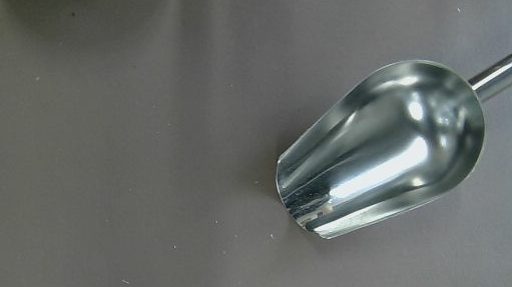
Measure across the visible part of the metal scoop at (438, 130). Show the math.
Real span ≈ 9.1 cm
Opposite edges: (394, 64), (468, 174)
Span in pixels = sqrt((468 - 394)^2 + (174 - 64)^2) = 133 px
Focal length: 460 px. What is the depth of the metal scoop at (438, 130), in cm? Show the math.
Distance = focal length * real span / span in pixels = 460 * 9.1 / 133 = 31.5 cm
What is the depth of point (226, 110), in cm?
36.0
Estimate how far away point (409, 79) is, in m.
0.320
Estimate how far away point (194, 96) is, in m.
0.362
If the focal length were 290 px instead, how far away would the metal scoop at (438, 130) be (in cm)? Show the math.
Distance = focal length * real span / span in pixels = 290 * 9.1 / 133 = 19.8 cm
